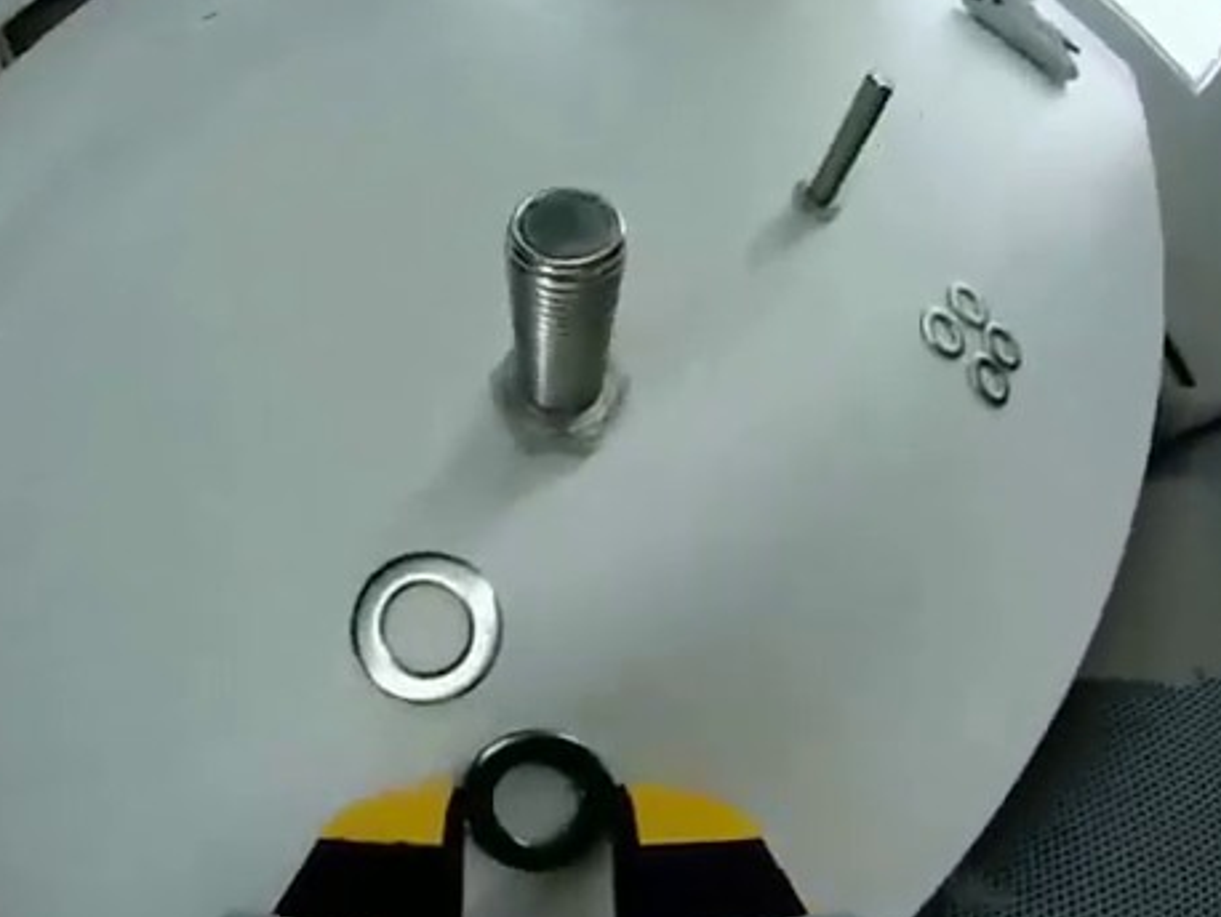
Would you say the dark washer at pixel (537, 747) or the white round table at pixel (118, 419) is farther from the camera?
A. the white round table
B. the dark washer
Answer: A
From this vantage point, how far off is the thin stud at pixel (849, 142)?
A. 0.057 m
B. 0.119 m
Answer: B
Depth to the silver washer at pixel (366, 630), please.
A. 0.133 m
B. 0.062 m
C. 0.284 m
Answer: A
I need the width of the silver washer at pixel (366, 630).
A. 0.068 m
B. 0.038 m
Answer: B
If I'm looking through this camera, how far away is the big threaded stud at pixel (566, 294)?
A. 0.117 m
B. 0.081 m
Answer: B
